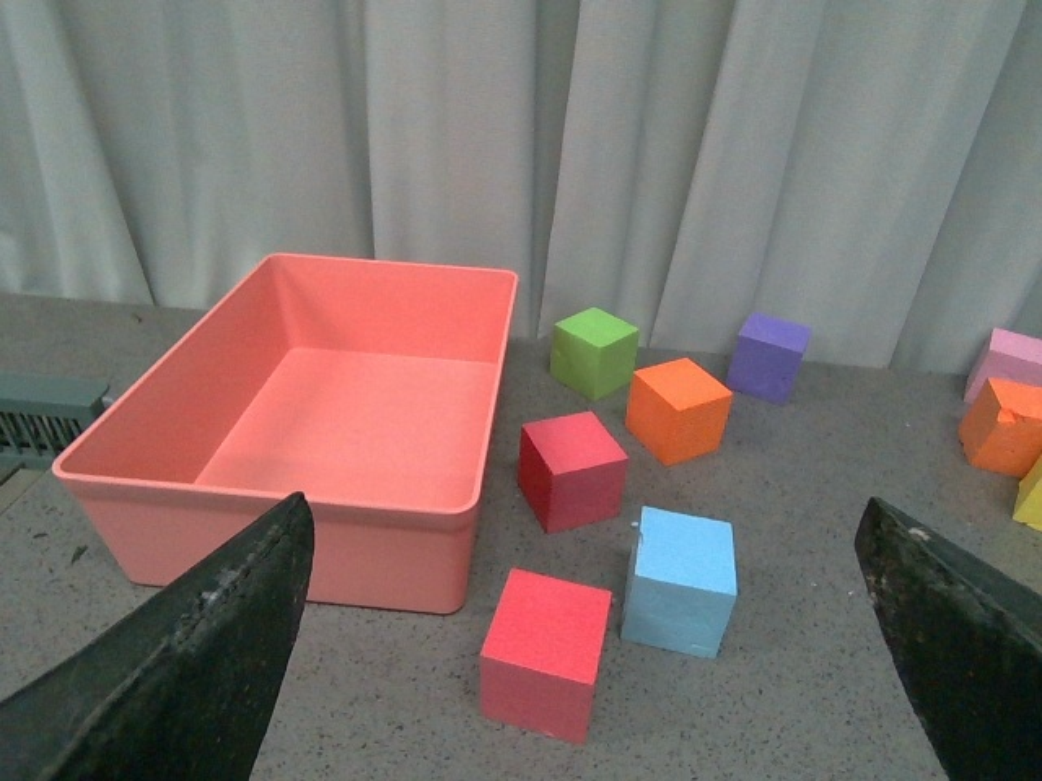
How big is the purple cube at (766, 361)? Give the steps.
Physical span ~ 8.2 cm
Opposite edges: (756, 395), (779, 319)
Span in pixels = sqrt((779 - 756)**2 + (395 - 319)**2) = 79 px
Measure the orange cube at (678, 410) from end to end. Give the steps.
Physical span ~ 9.9 cm
Opposite edges: (670, 465), (686, 359)
Span in pixels = sqrt((686 - 670)**2 + (465 - 359)**2) = 107 px
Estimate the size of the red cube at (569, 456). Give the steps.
Physical span ~ 8.2 cm
Opposite edges: (562, 417), (583, 524)
Span in pixels = sqrt((583 - 562)**2 + (524 - 417)**2) = 109 px
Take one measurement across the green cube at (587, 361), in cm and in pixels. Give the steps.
Physical span ~ 8.3 cm
Opposite edges: (574, 389), (611, 315)
Span in pixels = sqrt((611 - 574)**2 + (389 - 315)**2) = 83 px
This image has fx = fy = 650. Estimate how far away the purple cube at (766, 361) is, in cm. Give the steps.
Distance = focal length * physical span / span in pixels = 650 * 8.2 / 79 = 67.5 cm
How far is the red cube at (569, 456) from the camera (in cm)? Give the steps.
Distance = focal length * physical span / span in pixels = 650 * 8.2 / 109 = 48.9 cm
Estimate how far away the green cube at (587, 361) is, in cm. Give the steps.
Distance = focal length * physical span / span in pixels = 650 * 8.3 / 83 = 65.0 cm
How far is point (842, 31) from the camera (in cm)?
56.1
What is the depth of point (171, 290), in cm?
77.4
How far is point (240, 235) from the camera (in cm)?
72.7
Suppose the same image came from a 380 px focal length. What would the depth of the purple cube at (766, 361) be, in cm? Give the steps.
Distance = focal length * physical span / span in pixels = 380 * 8.2 / 79 = 39.4 cm
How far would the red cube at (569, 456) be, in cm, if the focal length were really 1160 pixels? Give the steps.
Distance = focal length * physical span / span in pixels = 1160 * 8.2 / 109 = 87.3 cm
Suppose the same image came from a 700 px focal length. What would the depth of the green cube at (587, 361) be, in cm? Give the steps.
Distance = focal length * physical span / span in pixels = 700 * 8.3 / 83 = 70.0 cm
